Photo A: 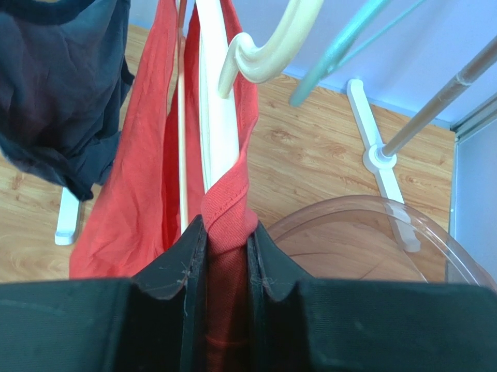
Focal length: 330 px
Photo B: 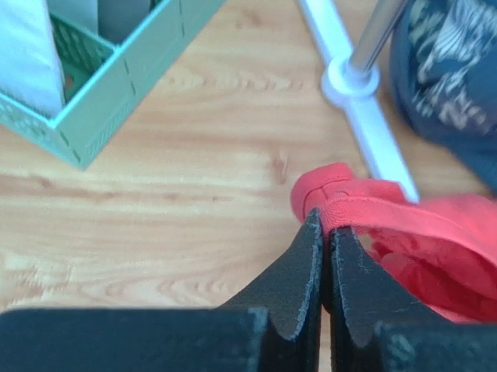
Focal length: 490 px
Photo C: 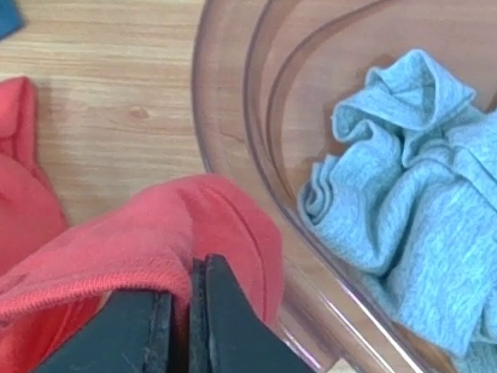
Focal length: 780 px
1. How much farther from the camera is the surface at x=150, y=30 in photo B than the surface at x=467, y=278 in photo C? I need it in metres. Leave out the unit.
0.130
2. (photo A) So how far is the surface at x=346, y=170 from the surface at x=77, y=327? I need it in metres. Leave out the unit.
0.671
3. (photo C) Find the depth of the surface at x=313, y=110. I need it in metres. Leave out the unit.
0.387
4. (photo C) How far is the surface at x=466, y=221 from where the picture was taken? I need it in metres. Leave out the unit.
0.309
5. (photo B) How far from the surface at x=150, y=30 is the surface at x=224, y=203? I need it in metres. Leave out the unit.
0.167
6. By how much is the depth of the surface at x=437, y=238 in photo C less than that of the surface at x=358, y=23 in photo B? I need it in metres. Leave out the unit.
0.238
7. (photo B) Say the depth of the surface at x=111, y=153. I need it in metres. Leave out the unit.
0.479
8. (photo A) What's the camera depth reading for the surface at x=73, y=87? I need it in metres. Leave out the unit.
0.309
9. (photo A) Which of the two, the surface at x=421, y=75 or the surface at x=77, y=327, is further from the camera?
surface at x=421, y=75
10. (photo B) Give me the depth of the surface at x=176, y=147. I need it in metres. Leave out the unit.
0.485
